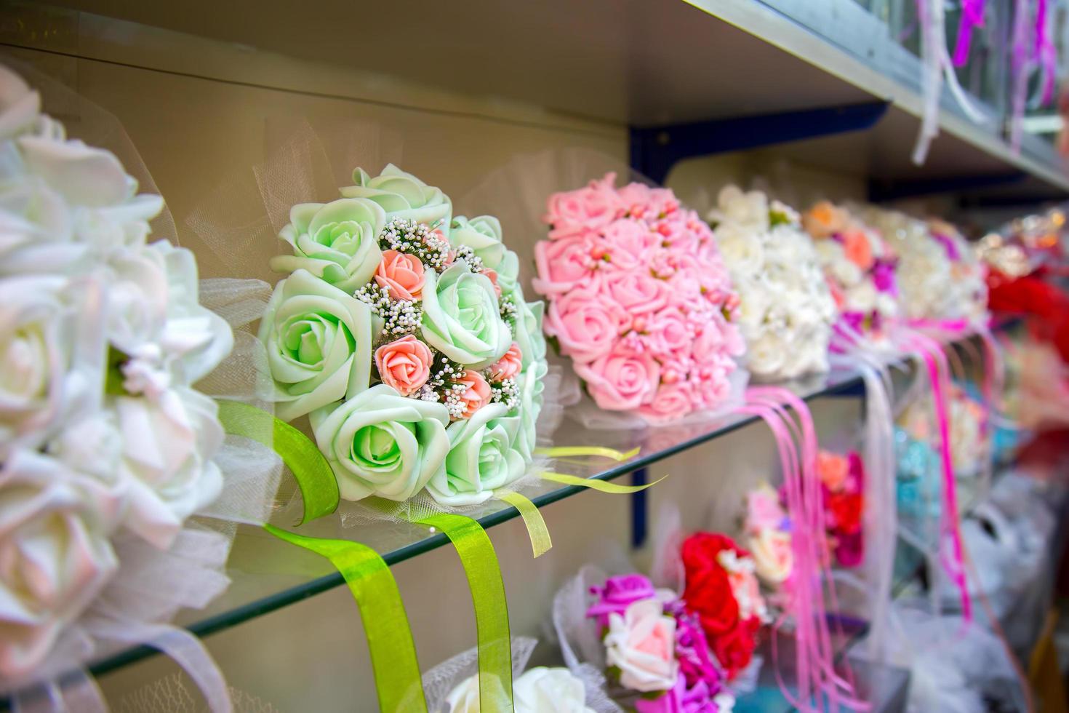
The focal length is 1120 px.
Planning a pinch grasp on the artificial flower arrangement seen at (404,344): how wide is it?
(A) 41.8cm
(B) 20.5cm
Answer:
B
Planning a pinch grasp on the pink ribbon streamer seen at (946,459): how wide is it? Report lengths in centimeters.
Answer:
1.4cm
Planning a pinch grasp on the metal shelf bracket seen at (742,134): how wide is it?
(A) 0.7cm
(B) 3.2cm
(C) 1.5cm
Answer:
B
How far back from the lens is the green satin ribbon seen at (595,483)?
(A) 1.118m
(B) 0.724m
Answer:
B
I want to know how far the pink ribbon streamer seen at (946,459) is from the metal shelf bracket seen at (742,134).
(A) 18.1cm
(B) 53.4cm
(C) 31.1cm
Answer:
B
